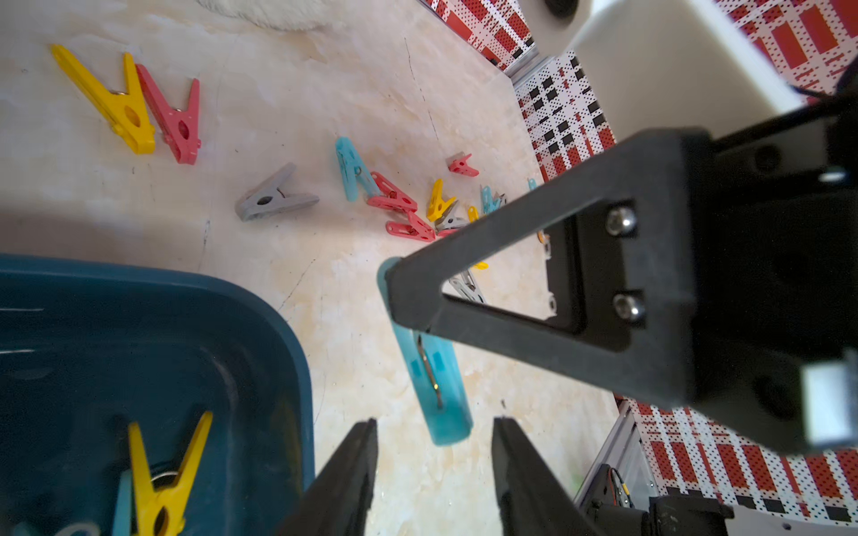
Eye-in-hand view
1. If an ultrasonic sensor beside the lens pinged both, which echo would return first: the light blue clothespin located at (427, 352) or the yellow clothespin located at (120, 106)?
the light blue clothespin
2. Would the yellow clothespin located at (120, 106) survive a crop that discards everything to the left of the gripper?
no
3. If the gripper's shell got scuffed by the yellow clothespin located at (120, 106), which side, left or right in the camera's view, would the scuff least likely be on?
right
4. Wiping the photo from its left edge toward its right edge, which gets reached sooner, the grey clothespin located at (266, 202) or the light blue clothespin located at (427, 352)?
the grey clothespin
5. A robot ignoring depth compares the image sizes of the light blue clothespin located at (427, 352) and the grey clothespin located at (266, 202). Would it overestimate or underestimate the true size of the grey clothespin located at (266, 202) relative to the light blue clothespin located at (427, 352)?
underestimate
